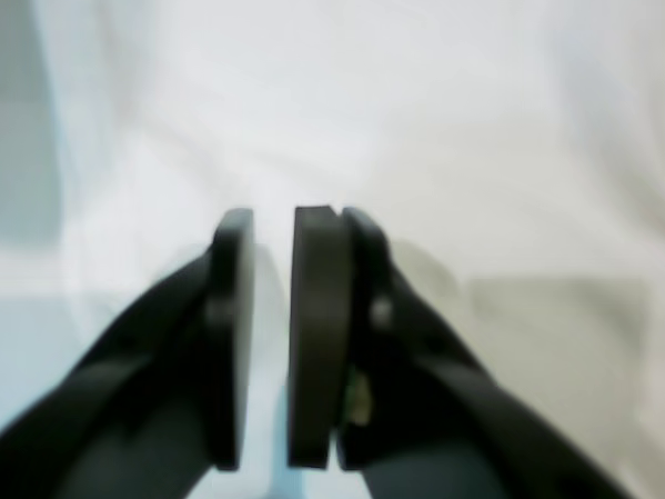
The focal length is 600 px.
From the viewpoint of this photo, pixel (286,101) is 16.8 centimetres away.
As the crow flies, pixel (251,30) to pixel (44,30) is 5.7 centimetres.
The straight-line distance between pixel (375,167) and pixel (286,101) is 3.0 centimetres.
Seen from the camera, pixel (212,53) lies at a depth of 16.8 centimetres.
